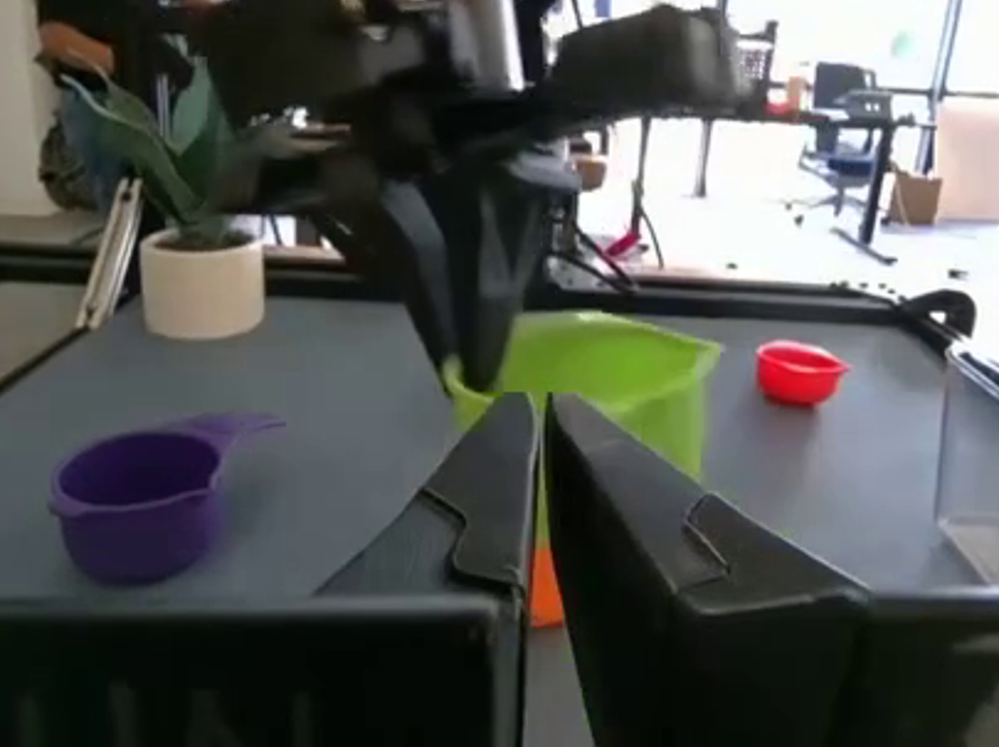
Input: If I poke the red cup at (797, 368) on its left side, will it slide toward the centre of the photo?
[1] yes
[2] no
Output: 2
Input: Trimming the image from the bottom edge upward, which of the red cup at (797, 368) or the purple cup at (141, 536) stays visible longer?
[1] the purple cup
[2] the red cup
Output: 2
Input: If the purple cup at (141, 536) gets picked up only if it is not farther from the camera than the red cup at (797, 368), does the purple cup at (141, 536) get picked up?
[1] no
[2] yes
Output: 2
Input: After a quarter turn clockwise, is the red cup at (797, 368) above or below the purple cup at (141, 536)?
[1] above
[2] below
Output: 2
